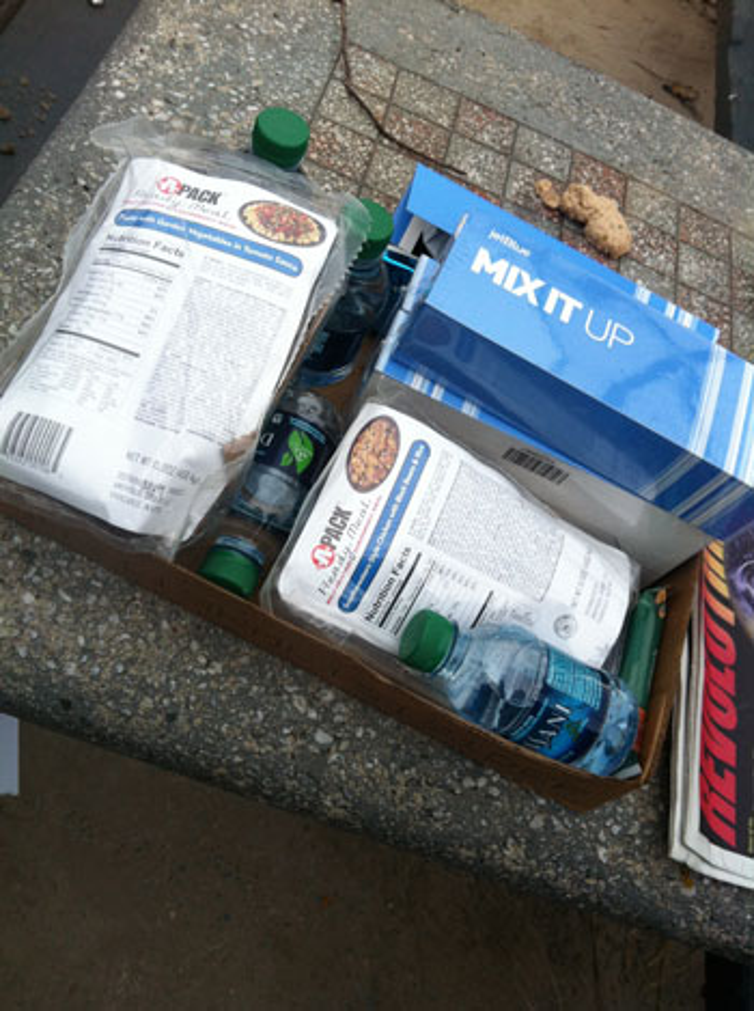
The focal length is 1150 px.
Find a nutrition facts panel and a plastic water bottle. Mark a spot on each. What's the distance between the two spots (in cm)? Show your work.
Nutrition facts panel: at (119, 300), depth ~ 60.2 cm
Plastic water bottle: at (526, 690), depth ~ 62.4 cm
Difference across the image ~ 29.9 cm
Depth difference = 62.4 - 60.2 = 2.2 cm
Distance = sqrt(difference across the image**2 + depth difference**2) = sqrt(29.9**2 + 2.2**2) = 30.0 cm
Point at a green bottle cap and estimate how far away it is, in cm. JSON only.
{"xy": [233, 565], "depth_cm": 61.3}
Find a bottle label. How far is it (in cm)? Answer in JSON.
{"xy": [561, 712], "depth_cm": 61.9}
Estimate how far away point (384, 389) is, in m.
0.66
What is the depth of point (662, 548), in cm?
70.1
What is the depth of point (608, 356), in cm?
63.1
